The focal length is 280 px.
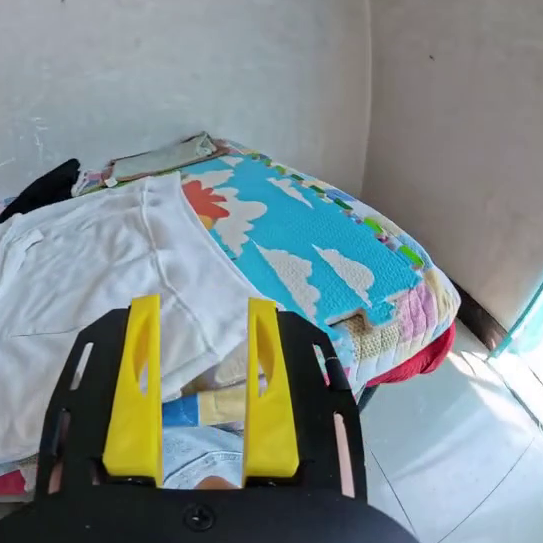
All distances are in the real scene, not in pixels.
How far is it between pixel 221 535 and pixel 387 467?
3.794 feet

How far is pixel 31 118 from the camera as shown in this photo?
2.355 feet

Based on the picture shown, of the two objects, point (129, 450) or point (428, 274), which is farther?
point (428, 274)

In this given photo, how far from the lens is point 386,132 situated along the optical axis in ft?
5.062

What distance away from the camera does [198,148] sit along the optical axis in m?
0.964

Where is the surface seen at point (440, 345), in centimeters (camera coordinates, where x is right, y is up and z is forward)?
(35.7, -13.9, 53.0)

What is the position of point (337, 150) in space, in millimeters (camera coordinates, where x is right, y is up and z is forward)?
(410, 702, 1595)

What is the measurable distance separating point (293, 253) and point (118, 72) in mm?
1028

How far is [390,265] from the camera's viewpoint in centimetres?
44.4

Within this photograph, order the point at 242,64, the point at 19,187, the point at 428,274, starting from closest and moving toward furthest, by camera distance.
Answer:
the point at 428,274 < the point at 19,187 < the point at 242,64

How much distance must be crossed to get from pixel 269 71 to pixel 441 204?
109.6 centimetres

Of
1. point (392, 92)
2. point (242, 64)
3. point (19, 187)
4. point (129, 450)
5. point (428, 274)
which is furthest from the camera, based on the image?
point (392, 92)

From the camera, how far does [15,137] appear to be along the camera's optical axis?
0.711 m

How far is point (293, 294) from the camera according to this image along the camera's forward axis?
37.5cm

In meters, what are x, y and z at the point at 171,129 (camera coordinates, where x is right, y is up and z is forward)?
(-0.392, 0.616, 1.068)

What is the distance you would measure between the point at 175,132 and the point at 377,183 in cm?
124.8

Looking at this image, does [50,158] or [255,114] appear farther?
[255,114]

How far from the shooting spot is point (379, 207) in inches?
70.26

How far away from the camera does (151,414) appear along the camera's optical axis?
0.200 feet

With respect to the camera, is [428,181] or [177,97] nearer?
[177,97]

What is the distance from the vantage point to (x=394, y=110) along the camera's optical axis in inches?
56.75

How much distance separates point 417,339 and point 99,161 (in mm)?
1209

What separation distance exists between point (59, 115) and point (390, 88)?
165.5 cm
